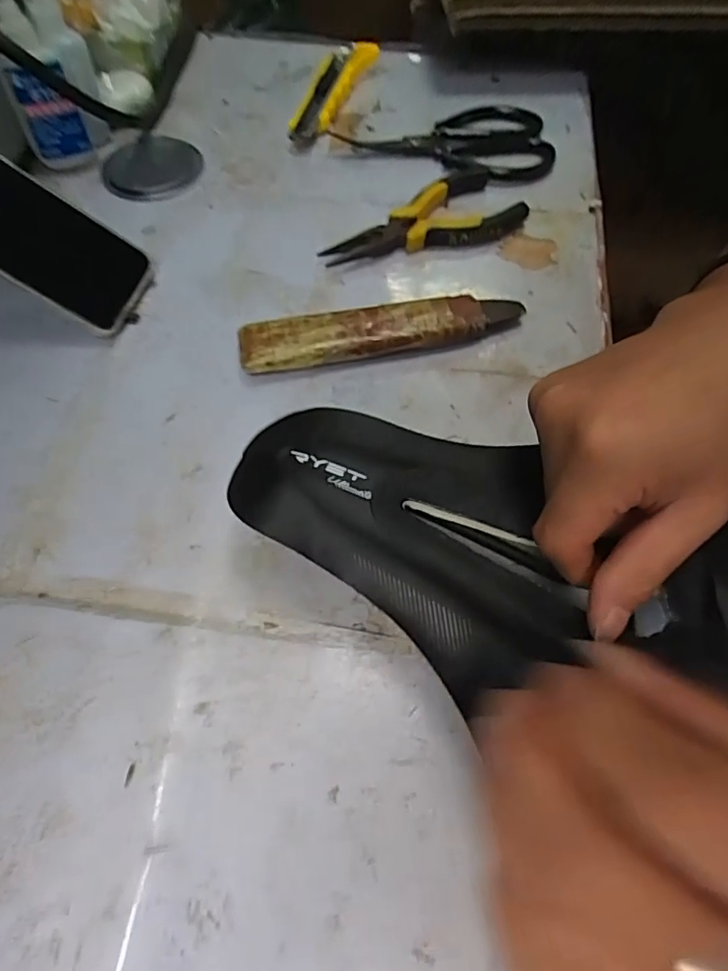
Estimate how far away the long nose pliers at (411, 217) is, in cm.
40.6
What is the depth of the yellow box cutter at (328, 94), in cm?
49.1
